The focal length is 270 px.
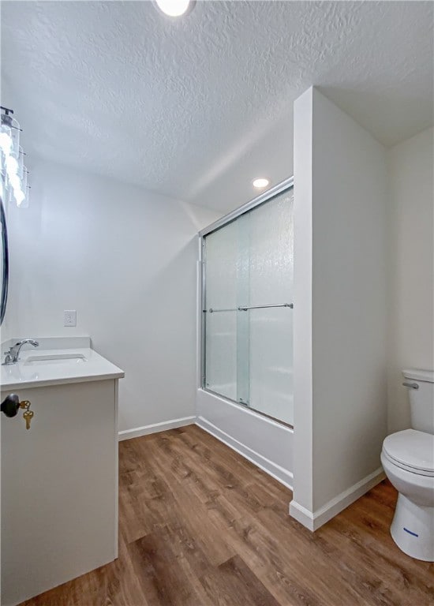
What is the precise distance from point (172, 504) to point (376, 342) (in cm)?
164

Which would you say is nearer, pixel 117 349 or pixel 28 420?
pixel 28 420

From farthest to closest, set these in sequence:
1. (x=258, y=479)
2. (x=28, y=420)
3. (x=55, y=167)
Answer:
1. (x=55, y=167)
2. (x=258, y=479)
3. (x=28, y=420)

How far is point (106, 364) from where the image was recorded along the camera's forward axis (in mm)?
1396

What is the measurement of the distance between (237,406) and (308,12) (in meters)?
2.32

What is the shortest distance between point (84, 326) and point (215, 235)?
4.86 feet

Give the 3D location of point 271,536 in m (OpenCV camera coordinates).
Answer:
(0.26, 1.14, 1.32)

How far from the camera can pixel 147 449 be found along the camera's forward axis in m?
2.21

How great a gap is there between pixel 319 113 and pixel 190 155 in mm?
958

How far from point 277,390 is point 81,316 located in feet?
5.55

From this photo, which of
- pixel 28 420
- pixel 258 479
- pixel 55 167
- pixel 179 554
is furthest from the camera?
pixel 55 167

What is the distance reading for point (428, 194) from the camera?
1793mm

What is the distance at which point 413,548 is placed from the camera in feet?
4.02

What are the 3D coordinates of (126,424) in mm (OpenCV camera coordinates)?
(-799, 1072, 2406)

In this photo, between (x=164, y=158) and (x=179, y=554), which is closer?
(x=179, y=554)

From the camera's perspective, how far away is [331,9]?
41.8 inches

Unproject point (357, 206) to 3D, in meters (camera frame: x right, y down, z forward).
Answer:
(0.89, -0.61, 1.71)

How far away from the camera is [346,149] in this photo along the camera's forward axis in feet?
5.40

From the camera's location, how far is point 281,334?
217 cm

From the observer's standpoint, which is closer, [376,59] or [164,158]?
[376,59]

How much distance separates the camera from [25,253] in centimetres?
201

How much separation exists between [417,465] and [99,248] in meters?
2.51

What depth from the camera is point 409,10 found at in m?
1.07
